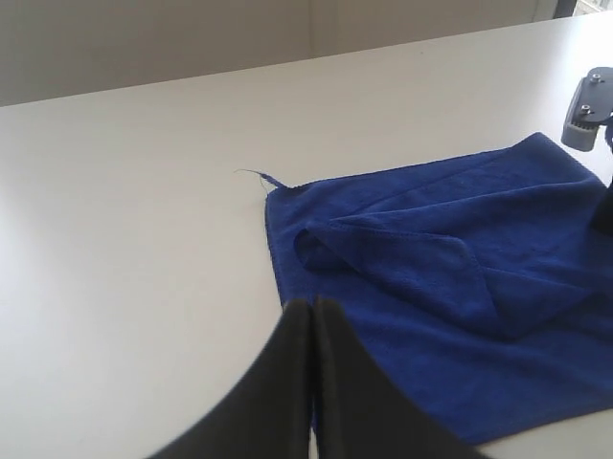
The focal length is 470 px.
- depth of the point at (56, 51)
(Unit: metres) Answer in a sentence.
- The camera is separated from the point at (56, 51) by 0.676 metres.
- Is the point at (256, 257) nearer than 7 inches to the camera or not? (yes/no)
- no
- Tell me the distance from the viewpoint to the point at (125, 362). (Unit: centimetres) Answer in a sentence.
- The distance between the lens and the point at (125, 362) is 36.5 centimetres.
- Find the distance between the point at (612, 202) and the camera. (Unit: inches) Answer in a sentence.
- Along the camera's viewing axis, the point at (612, 202) is 16.6 inches out.
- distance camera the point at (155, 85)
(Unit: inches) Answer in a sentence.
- The point at (155, 85) is at a depth of 28.1 inches.
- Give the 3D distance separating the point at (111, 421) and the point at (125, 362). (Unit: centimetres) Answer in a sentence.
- The Euclidean distance from the point at (111, 421) to the point at (125, 362) measures 4.5 centimetres.
